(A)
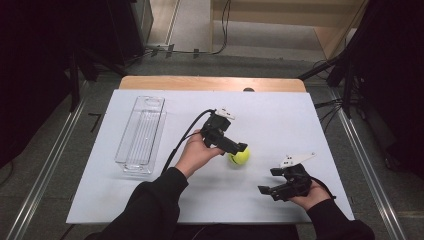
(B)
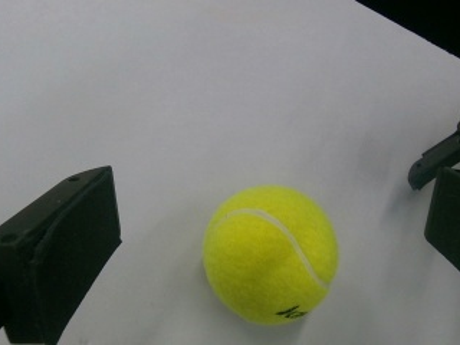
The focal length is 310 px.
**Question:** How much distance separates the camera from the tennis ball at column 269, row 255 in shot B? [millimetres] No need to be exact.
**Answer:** Around 127 millimetres.

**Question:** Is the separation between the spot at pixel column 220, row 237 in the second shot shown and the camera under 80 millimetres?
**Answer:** no

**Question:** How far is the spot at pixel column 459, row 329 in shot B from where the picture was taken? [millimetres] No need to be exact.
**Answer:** That's 191 millimetres.

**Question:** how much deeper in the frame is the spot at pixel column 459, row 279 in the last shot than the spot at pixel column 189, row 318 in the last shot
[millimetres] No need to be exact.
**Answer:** Looks like 41 millimetres.

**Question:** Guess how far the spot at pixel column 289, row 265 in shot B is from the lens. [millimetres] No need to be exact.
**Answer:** Close to 126 millimetres.

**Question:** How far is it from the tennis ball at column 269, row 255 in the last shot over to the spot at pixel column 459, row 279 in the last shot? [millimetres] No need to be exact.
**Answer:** Best guess: 167 millimetres.

